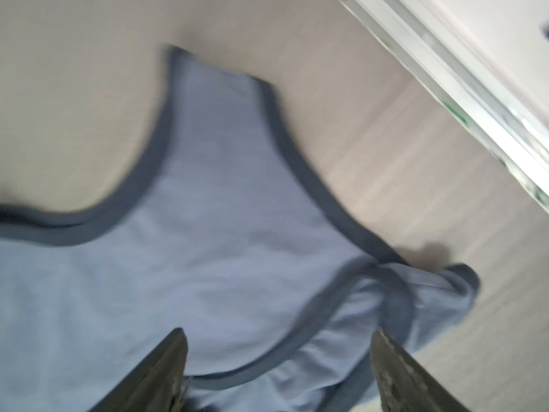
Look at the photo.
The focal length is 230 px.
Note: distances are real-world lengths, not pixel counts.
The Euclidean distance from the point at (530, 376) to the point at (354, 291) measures 14.0 cm.
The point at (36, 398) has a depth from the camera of 26.6 cm.
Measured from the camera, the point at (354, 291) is 18.5 cm away.
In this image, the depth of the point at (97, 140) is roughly 21.6 cm.
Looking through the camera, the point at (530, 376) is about 16.9 cm away.
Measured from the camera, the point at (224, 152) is 19.3 cm away.
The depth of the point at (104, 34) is 20.4 cm.
